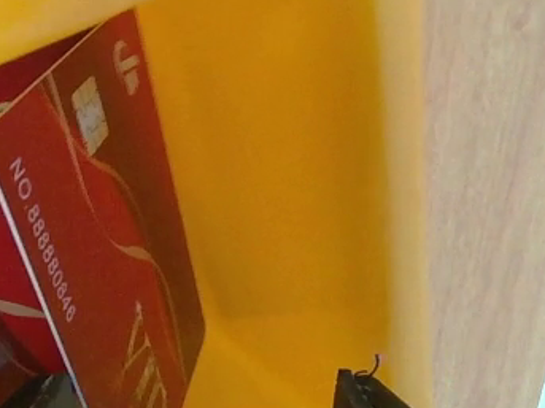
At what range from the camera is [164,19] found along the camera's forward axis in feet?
0.328

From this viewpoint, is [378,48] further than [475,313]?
No

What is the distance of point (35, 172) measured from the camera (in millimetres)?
80

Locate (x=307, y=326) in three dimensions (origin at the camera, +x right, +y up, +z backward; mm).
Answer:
(6, -23, -119)

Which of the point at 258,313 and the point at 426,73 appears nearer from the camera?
the point at 258,313

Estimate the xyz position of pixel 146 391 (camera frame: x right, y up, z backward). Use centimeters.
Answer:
(-2.4, -3.6, -11.9)

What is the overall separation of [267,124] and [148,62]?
3.1cm

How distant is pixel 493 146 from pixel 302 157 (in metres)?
0.186

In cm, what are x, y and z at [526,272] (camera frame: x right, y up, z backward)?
(12.1, -3.3, -31.7)

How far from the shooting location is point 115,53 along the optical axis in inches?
3.96

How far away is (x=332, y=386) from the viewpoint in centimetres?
12.3

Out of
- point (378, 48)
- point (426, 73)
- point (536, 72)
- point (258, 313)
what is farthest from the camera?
point (536, 72)

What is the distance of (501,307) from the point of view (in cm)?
31.1

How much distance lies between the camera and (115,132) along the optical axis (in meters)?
0.102

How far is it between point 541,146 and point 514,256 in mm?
52

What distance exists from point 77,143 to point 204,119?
0.025m

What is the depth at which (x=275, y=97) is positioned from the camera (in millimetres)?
90

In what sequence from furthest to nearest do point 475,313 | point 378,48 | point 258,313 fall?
point 475,313, point 258,313, point 378,48

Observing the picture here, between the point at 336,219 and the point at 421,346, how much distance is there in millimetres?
29

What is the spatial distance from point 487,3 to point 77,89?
0.586 ft

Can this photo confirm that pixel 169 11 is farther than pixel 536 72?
No

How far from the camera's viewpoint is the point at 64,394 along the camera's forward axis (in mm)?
90

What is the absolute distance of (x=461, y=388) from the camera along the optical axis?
31.1cm
